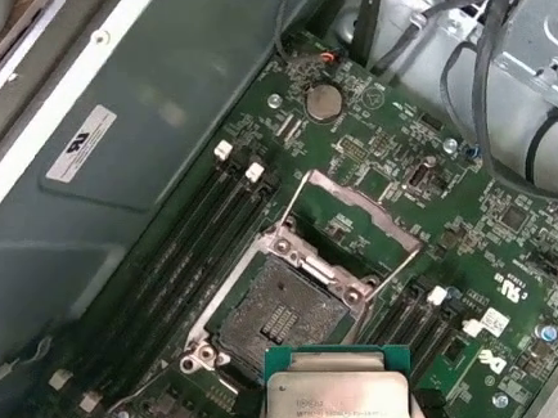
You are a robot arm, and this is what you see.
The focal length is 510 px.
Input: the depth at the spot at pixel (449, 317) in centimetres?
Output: 26.1
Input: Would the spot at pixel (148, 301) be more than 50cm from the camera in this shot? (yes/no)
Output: no
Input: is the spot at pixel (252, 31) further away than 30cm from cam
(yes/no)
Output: no
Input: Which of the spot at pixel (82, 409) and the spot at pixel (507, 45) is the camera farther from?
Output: spot at pixel (82, 409)
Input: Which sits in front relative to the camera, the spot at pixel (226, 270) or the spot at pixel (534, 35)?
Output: spot at pixel (534, 35)
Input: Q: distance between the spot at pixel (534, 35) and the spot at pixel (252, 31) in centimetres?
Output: 12.8
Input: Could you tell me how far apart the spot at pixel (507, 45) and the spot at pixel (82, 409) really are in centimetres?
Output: 27.8
